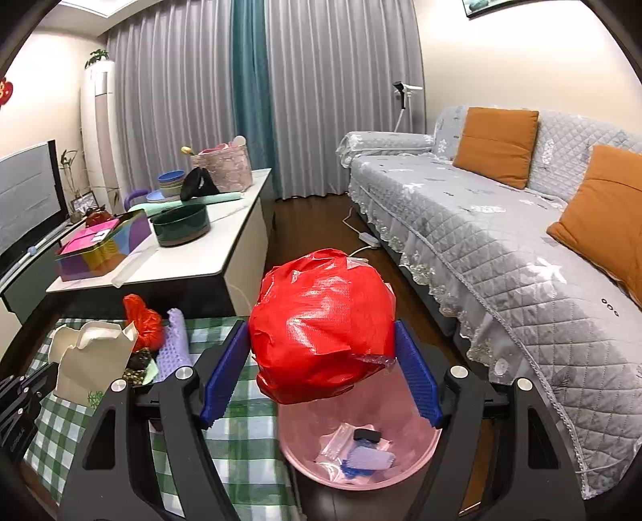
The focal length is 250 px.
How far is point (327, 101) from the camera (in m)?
1.81
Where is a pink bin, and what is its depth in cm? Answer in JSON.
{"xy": [382, 400], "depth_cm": 43.4}
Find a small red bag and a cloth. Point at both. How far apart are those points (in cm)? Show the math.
Small red bag: pixel (322, 317), depth ≈ 10.4 cm
Cloth: pixel (241, 442), depth ≈ 22.8 cm
Offset across the image ≈ 21.5 cm
Depth offset = 22.8 - 10.4 = 12.4 cm
Straight-line distance = √(offset across the image² + depth offset²) = √(21.5² + 12.4²) = 24.8 cm
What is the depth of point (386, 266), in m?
1.12
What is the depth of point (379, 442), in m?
0.45
